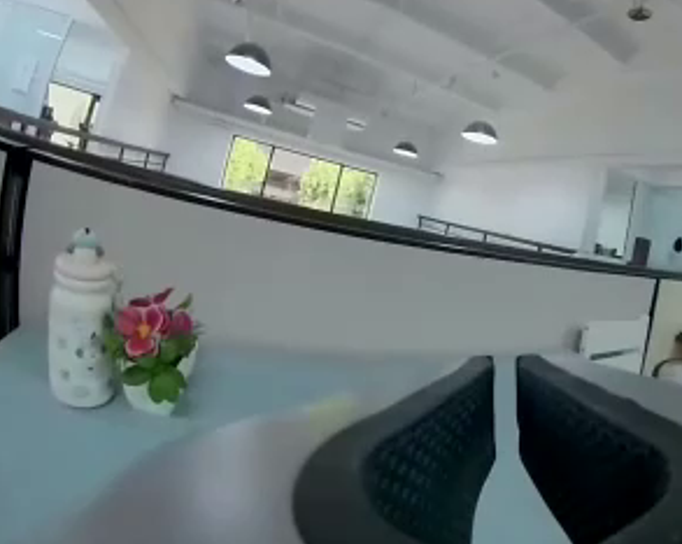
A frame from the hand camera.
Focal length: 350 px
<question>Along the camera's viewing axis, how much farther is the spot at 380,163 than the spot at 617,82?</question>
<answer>2.52 meters.</answer>
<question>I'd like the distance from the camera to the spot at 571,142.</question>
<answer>3.78 meters.</answer>
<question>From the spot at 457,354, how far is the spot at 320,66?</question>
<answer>6.04 meters.</answer>
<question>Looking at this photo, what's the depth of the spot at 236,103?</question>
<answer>6.19 meters.</answer>
